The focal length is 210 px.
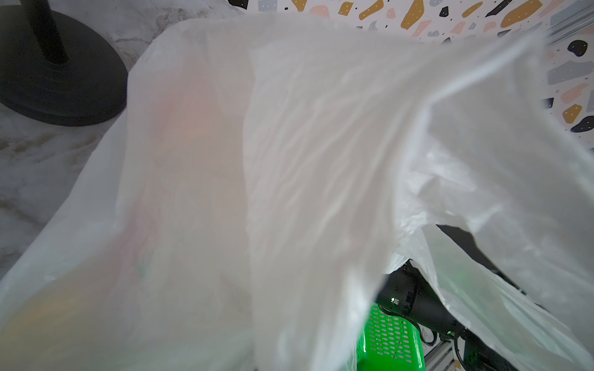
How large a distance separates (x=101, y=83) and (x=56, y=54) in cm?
3.6

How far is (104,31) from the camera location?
0.26 meters

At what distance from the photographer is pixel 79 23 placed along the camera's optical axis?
232 millimetres

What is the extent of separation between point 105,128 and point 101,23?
0.13 meters

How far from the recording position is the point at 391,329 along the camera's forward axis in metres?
0.34

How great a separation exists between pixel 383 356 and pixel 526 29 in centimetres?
77.0

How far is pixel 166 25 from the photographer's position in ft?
1.01

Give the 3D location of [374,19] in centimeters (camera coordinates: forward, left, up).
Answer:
(46.1, -17.8, 36.0)

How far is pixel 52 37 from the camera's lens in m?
0.19

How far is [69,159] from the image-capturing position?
21.6cm

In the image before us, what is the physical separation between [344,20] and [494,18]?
35.2 cm

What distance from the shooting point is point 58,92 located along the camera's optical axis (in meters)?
0.21

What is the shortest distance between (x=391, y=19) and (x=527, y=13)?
1.035ft

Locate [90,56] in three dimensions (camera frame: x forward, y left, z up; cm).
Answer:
(23.0, 22.3, 14.2)

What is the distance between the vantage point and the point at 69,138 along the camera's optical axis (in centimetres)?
21.9

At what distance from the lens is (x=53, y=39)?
0.19m

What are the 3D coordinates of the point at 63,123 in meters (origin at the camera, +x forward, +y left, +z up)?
(0.215, 0.236, 0.068)
